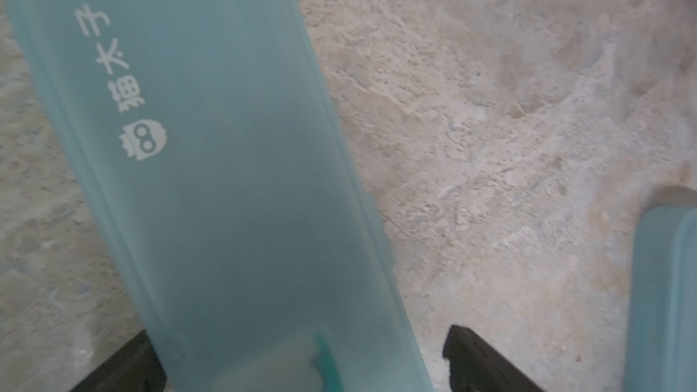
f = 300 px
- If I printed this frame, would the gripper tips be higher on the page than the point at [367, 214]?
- No
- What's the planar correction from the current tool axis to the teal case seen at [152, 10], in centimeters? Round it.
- Left by 5 cm; up by 9 cm
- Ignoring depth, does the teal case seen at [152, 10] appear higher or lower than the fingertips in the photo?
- Higher
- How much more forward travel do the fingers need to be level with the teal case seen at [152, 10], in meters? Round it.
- 0.05 m
